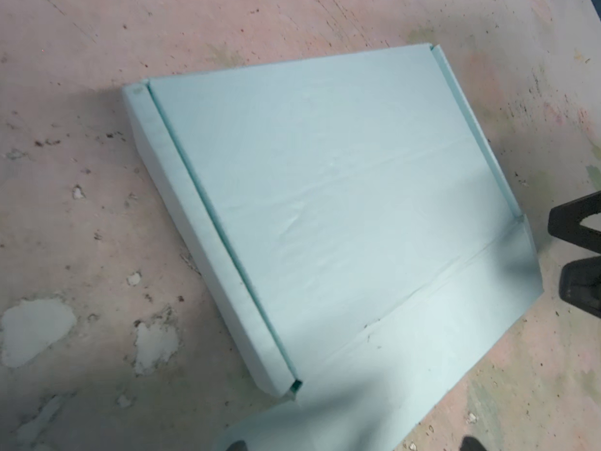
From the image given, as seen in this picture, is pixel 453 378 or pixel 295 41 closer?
pixel 453 378

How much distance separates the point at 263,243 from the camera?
111mm

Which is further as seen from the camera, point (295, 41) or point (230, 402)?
point (295, 41)

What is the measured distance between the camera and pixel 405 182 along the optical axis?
143 millimetres

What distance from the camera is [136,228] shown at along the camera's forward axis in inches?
5.58

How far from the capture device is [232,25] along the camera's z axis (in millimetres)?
190

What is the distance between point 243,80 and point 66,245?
8.4 centimetres

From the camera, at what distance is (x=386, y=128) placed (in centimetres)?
15.0

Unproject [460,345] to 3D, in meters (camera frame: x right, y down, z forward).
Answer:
(0.069, 0.048, 0.127)

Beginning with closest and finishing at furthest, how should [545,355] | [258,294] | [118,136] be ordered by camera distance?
1. [258,294]
2. [118,136]
3. [545,355]

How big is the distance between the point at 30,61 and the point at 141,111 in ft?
0.231

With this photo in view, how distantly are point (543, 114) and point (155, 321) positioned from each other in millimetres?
347

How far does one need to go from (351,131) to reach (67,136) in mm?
110

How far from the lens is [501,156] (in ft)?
0.795

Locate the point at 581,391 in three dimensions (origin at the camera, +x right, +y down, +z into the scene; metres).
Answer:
(0.204, 0.111, 0.197)

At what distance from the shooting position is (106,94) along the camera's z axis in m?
0.156

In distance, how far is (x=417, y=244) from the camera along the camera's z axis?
0.134m

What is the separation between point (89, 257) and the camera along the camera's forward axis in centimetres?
13.3

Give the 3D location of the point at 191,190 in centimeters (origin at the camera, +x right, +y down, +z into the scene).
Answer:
(-3.3, -0.9, 11.0)

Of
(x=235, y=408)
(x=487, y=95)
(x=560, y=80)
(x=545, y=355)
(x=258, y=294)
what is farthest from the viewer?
(x=560, y=80)

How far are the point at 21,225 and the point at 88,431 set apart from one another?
7.0cm

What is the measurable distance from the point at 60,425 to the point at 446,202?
167 millimetres
